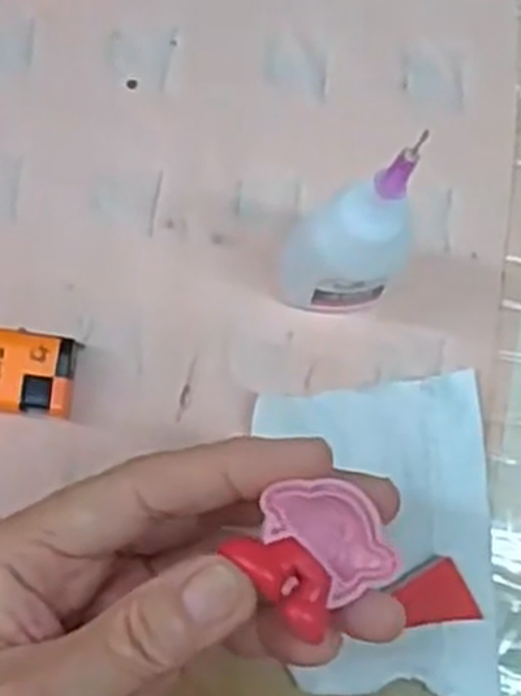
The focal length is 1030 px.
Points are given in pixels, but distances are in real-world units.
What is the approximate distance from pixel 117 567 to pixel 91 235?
0.331ft

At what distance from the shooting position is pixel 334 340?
30.3 cm

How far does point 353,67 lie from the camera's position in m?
0.320

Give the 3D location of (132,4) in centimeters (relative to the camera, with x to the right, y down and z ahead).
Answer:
(-3.9, -10.4, 31.6)

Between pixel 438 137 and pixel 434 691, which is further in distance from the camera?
pixel 438 137

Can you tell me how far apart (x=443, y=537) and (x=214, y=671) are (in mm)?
74

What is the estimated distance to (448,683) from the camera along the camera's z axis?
0.287 m

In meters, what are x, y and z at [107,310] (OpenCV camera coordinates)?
(-0.045, -0.011, 0.299)

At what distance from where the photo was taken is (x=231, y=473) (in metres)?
0.236

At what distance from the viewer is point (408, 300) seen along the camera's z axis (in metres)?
0.308

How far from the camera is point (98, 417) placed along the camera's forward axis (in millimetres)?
294

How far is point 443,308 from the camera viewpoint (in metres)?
0.307

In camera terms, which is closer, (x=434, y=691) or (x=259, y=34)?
(x=434, y=691)

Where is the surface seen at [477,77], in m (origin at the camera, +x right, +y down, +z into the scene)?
(0.065, -0.081, 0.321)

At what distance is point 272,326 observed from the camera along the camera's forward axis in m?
0.302

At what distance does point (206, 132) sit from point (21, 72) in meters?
0.058

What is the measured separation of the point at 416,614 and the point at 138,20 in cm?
19.2

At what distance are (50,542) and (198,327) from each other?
0.086 m

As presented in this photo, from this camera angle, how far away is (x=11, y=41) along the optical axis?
1.017ft

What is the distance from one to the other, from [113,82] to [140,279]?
0.061 meters
